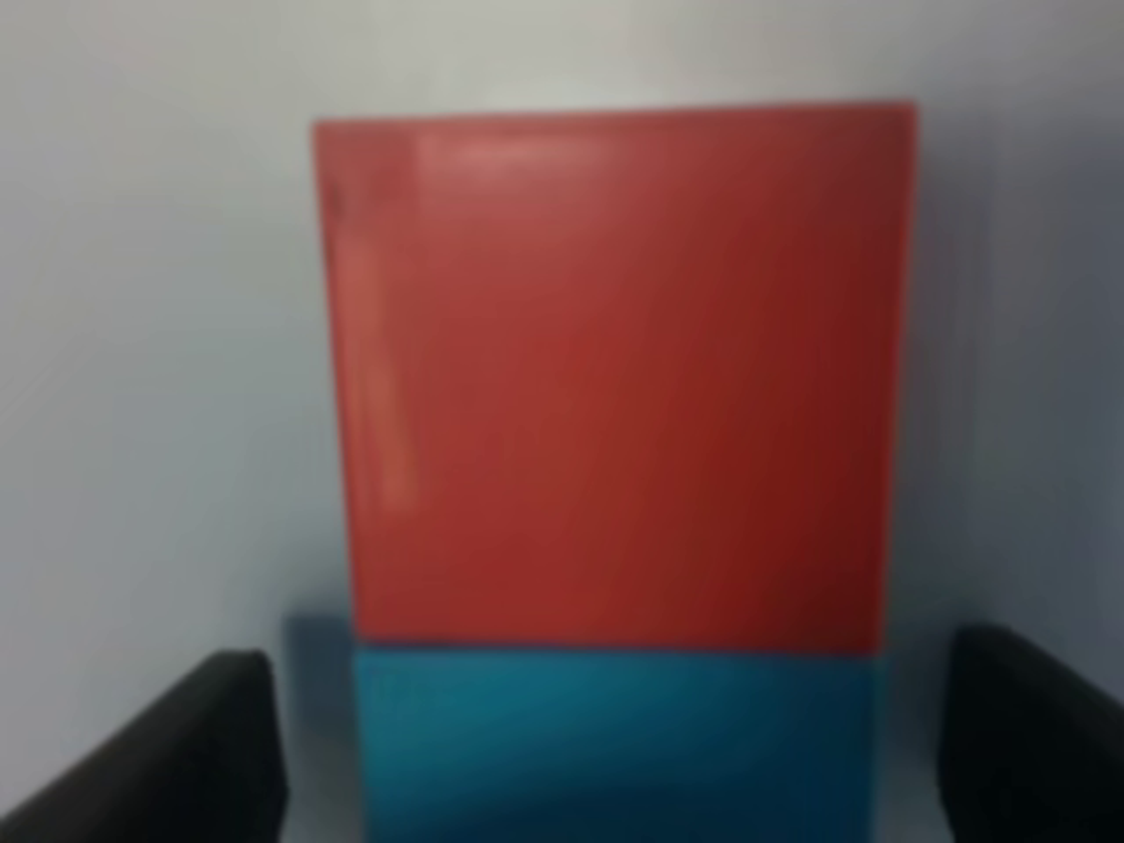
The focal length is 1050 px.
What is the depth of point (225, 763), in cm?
10.3
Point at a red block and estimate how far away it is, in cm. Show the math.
Location: (615, 367)
Edge pixels: (338, 379), (894, 379)
Size in pixels = 894 - 338 = 556 px
Physical size: about 4.5 cm
Distance = focal length * physical size / size in pixels = 1050 * 4.5 / 556 = 8.5 cm
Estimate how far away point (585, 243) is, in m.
0.083
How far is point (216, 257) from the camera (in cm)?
11.0
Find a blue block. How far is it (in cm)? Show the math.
Location: (615, 749)
Edge pixels: (360, 745), (871, 745)
Size in pixels = 871 - 360 = 511 px
Physical size: about 4.6 cm
Distance = focal length * physical size / size in pixels = 1050 * 4.6 / 511 = 9.5 cm
